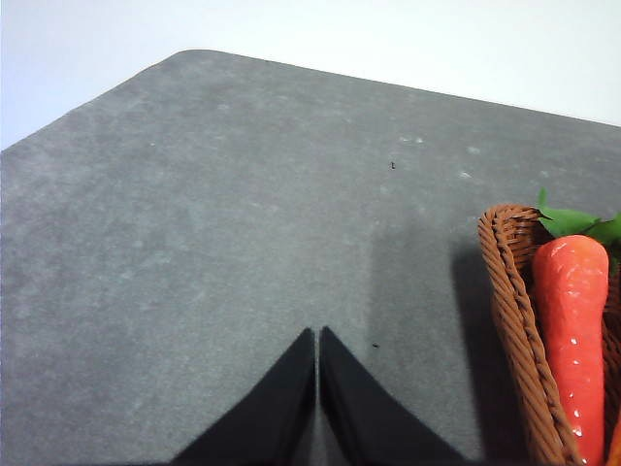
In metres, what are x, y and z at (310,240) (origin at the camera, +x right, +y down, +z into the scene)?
(-0.010, 0.006, 0.354)

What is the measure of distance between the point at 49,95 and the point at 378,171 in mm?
631

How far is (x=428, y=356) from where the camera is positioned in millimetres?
274

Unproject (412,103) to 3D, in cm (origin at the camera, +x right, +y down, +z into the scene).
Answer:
(13.4, -19.3, 66.1)

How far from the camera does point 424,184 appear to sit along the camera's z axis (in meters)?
0.46

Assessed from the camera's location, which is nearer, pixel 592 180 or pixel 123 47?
pixel 592 180

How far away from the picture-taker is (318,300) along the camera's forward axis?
301 millimetres

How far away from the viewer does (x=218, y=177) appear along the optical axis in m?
0.41

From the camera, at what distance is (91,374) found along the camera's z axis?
0.767 ft

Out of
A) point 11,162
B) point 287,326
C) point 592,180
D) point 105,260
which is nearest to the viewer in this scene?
point 287,326

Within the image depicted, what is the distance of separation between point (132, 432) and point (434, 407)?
15.7 cm

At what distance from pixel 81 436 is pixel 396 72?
654mm

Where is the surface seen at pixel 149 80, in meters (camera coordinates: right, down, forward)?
(-0.230, -0.203, 0.590)

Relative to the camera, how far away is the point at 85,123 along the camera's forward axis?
45.9cm

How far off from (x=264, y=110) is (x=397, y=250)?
29.4 cm

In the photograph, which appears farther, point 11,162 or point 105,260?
point 11,162

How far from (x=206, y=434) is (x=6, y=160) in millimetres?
411

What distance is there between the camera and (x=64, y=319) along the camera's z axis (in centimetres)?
25.9

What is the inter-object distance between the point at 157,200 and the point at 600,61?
65.8cm

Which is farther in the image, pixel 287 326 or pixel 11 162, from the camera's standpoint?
pixel 11 162

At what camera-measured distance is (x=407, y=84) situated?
28.21 inches

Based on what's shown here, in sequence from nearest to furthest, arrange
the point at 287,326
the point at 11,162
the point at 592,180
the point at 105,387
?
the point at 105,387, the point at 287,326, the point at 11,162, the point at 592,180

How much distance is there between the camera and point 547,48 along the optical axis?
65.4 centimetres
